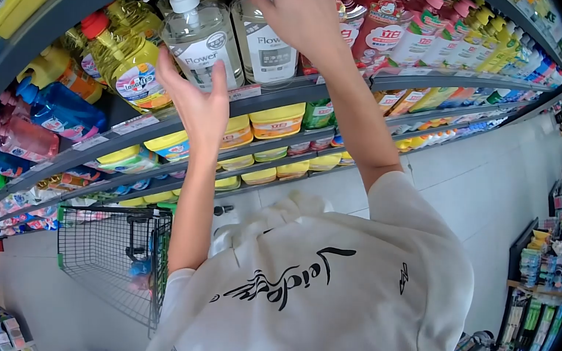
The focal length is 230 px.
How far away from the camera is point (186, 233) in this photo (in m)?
0.325

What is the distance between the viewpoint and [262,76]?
14.08 inches

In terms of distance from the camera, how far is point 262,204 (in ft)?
4.768

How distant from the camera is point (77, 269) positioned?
30.46 inches

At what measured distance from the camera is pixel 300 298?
22.7 cm

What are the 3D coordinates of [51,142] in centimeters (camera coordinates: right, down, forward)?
(-59.7, -9.0, 35.6)

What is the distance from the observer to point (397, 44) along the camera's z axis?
0.327m

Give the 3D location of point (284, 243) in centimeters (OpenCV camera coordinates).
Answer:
(0.9, 12.4, 40.1)

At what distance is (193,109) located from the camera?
0.253 metres

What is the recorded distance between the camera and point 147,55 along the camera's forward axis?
251mm

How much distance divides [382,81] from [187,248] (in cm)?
51.6

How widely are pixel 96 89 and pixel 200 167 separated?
372 mm

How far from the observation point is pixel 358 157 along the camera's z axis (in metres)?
0.359

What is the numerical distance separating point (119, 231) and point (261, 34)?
139.7 cm

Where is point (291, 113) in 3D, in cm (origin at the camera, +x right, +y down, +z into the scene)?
(2.8, -16.0, 57.4)
